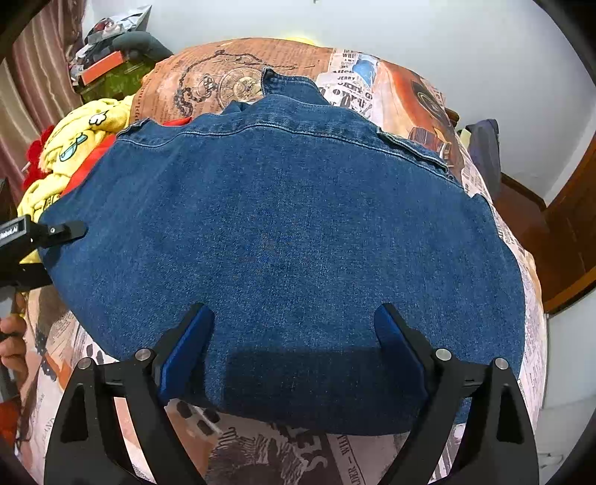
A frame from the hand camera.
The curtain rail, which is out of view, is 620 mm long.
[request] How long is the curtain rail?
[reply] The curtain rail is 620 mm long.
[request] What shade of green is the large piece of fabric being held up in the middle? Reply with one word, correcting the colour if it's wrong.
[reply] Blue
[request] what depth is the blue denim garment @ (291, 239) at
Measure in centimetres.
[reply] 12.7
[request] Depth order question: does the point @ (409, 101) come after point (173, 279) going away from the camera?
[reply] Yes
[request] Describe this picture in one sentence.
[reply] Black gripper jaws hold a blue denim garment in front of a surface covered with printed fabric, with yellow and red cloth off to the left.
